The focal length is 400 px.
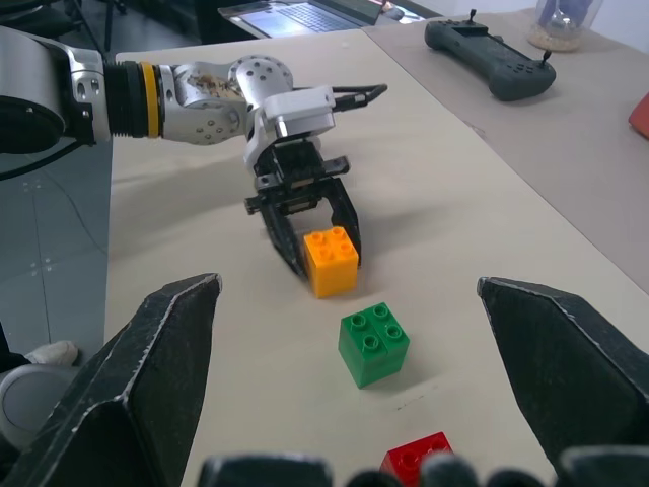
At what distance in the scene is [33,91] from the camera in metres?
0.255

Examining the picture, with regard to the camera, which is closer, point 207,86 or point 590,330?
point 590,330

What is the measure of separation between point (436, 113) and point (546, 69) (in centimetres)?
16.1

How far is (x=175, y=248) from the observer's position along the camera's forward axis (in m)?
0.325

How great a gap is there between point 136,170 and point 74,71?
123mm

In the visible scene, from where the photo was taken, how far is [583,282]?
12.16 inches

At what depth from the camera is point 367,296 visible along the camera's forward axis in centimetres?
29.4

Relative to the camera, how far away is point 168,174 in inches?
15.40

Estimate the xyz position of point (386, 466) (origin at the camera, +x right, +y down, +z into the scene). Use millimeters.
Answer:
(33, 112, 201)

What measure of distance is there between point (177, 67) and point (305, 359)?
0.823ft

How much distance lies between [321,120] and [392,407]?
0.186 m

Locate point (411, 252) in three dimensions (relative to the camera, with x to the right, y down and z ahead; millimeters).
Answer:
(72, 7, 326)

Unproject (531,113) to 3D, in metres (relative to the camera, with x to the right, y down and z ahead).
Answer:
(0.261, -0.161, 0.496)

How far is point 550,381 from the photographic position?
0.076m

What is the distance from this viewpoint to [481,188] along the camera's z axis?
38.6 centimetres

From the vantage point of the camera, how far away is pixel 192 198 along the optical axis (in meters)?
0.369

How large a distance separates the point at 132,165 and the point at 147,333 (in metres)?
0.378

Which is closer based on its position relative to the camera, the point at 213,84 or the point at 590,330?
the point at 590,330

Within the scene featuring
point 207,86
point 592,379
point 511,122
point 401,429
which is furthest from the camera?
point 511,122

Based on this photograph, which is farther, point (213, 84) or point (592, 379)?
point (213, 84)

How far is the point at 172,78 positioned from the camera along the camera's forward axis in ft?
1.038

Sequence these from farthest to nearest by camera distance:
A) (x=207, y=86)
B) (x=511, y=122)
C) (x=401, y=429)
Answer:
(x=511, y=122), (x=207, y=86), (x=401, y=429)

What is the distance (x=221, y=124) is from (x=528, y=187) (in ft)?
0.965
